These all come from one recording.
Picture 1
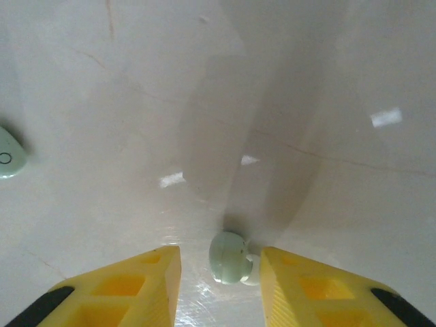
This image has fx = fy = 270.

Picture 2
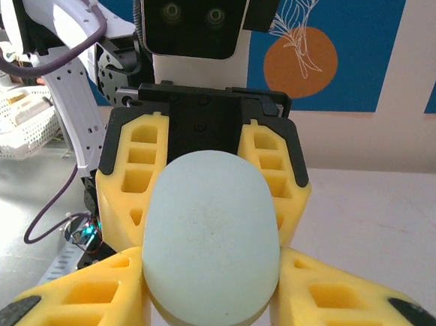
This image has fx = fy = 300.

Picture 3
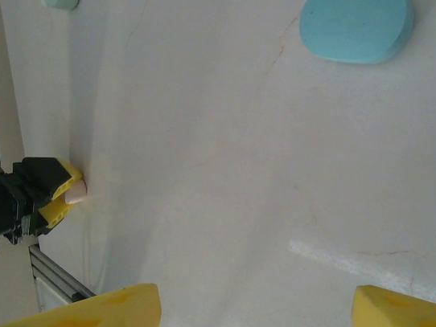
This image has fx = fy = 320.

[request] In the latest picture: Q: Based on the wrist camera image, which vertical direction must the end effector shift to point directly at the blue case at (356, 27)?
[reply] Up.
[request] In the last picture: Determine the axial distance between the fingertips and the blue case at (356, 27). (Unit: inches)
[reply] 4.5 inches.
